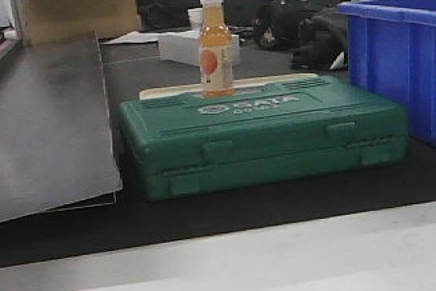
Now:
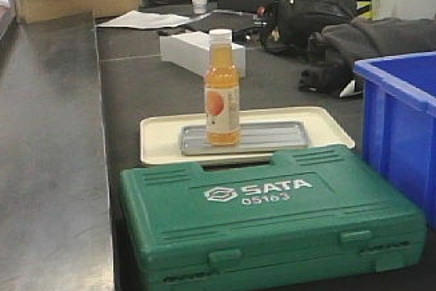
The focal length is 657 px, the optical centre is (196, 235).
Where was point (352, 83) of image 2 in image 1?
[341, 55]
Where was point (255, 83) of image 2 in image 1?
[249, 68]
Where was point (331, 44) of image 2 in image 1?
[320, 25]
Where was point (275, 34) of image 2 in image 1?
[268, 35]
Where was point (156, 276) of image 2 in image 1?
[154, 168]
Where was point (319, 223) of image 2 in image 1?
[306, 117]
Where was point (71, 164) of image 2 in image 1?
[73, 116]
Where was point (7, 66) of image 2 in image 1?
[13, 70]
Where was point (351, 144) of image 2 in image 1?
hidden
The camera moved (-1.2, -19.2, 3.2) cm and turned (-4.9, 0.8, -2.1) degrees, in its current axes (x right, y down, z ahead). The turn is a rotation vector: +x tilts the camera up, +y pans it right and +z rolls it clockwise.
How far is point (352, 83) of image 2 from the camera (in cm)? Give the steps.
Match in image 1: (341, 55)
Lens distortion: small
With the camera's turn undone = (341, 55) rotated by (4.9, -0.8, 2.1) degrees = (343, -1)
Parallax in y = -1 - 83 = -84 px
Pixels from centre = -1 - 235 = -236 px
Depth = (focal length * move down - pixels from centre * move ahead) / parallax = (657 * (-19.2) - (-236) * 3.2) / (-84) = (-12614.4 - (-755.2)) / (-84) = -11859.2 / (-84) = 141.2 cm
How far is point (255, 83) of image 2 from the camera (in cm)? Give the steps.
Match in image 1: (249, 68)
Lens distortion: small
With the camera's turn undone = (249, 68) rotated by (4.9, -0.8, 2.1) degrees = (248, 9)
Parallax in y = 9 - 83 = -74 px
Pixels from centre = 9 - 235 = -226 px
Depth = (focal length * move down - pixels from centre * move ahead) / parallax = (657 * (-19.2) - (-226) * 3.2) / (-74) = (-12614.4 - (-723.2)) / (-74) = -11891.2 / (-74) = 160.7 cm
